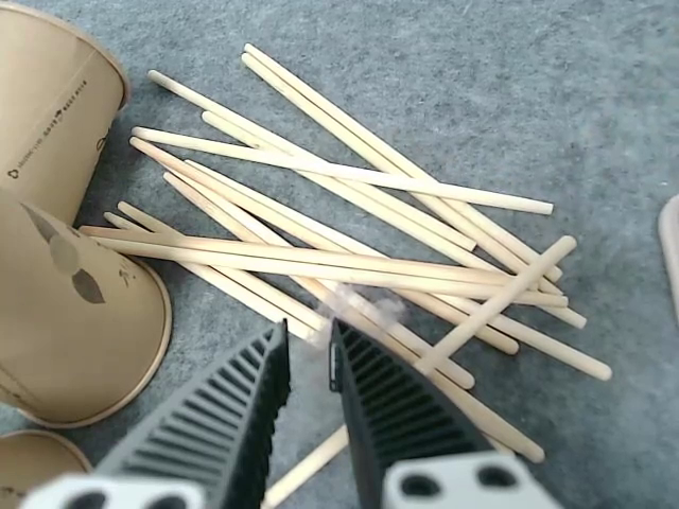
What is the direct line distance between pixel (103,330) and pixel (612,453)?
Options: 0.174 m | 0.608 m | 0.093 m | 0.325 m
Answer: 0.174 m
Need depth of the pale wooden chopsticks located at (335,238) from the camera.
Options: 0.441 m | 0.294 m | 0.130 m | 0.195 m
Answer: 0.195 m
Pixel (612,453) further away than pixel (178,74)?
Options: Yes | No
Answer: No
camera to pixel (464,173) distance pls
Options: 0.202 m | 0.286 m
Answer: 0.202 m
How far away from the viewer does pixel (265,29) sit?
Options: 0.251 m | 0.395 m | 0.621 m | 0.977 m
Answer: 0.251 m
